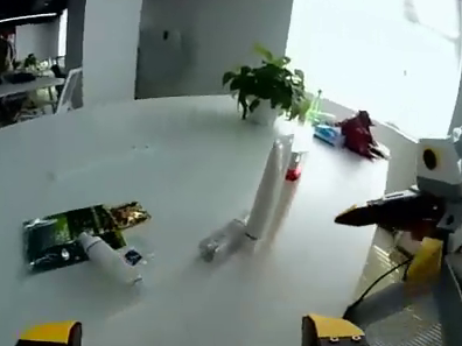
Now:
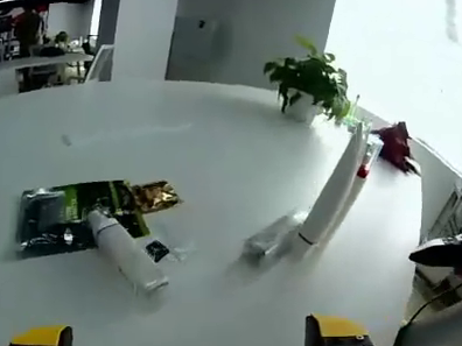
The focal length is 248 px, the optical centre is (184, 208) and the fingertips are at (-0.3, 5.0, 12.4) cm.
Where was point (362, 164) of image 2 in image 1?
[292, 169]
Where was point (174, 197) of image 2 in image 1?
[144, 214]
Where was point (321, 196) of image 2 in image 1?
[256, 199]
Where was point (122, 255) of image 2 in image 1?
[108, 264]
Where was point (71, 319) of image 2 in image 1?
[76, 319]
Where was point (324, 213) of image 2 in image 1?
[261, 214]
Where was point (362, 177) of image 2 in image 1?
[292, 180]
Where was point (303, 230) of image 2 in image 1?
[248, 228]
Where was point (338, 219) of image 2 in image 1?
[277, 218]
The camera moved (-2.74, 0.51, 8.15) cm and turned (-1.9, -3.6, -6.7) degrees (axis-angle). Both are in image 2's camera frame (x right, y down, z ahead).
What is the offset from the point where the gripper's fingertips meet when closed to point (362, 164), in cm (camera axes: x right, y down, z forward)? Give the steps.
In image 1: (292, 169)
Lens distortion: too large to triangulate
Depth by eye ≈ 23.3 cm
Right of the camera ≈ 20.9 cm
Down from the camera ≈ -5.1 cm
From the fingertips = (right, down, depth) − fingertips = (20.9, -5.1, 23.3) − (-0.3, 5.0, 12.4) = (21.2, -10.1, 10.9) cm
Would closing now pinch that exact spot? no
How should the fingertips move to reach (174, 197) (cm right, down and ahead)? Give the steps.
In image 1: (144, 214)
Lens distortion: small
Without the rotation = (144, 214) rotated by (1.9, 3.6, 6.7) degrees = (160, 202)
Disparity in x = 160 − 174 = -14 px
Pixels from centre = 160 − 184 = -24 px
Depth = (focal length × move right − pixels from centre × move ahead) ÷ disparity = (248 × (-2.74) − (-24) × 8.15) ÷ (-14) = (-679.52 − (-195.6)) ÷ (-14) = -483.92 ÷ (-14) = 34.6 cm
Right of the camera = (x − centre x) × depth ÷ focal length = (174 − 184) × 34.6 ÷ 248 = -1.4 cm
Down from the camera = (y − centre y) × depth ÷ focal length = (197 − 208) × 34.6 ÷ 248 = -1.5 cm
From the fingertips = (right, down, depth) − fingertips = (-1.4, -1.5, 34.6) − (-0.3, 5.0, 12.4) = (-1.1, -6.5, 22.2) cm
Would closing now pinch that exact spot? no
